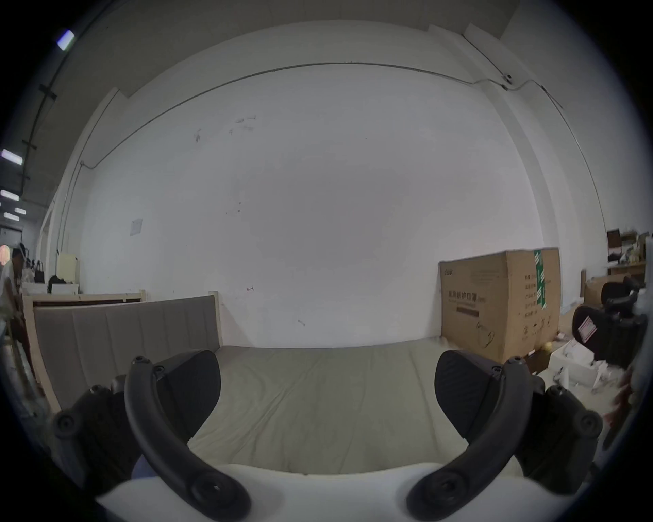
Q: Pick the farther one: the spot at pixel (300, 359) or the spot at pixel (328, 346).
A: The spot at pixel (328, 346).
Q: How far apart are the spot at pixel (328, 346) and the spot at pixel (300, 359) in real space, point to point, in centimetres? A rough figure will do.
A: ~25 centimetres.
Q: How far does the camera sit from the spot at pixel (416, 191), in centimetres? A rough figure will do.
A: ~120 centimetres.
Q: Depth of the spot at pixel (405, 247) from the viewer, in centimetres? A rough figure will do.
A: ~117 centimetres.
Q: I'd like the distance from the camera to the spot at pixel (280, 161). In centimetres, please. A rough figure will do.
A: ~126 centimetres.
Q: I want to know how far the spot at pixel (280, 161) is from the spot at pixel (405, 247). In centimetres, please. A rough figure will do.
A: ~106 centimetres.
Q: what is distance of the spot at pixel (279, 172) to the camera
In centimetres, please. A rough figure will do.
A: ~125 centimetres.
